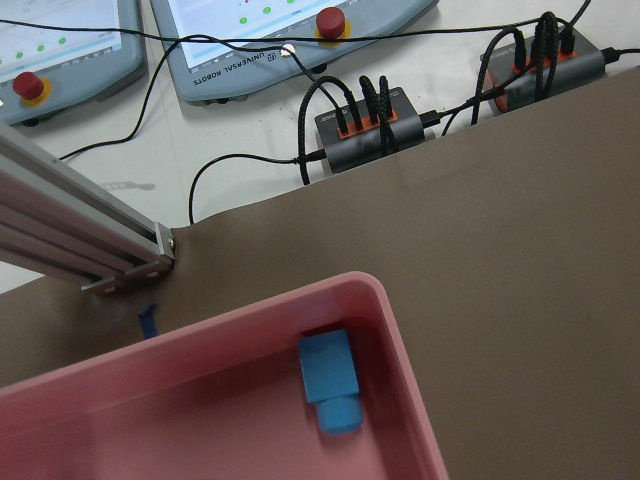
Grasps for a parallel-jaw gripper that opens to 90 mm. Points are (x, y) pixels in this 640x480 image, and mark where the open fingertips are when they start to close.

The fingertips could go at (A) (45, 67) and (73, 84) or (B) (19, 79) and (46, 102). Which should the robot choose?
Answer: B

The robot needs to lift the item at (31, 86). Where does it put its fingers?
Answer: [[18, 106], [49, 74]]

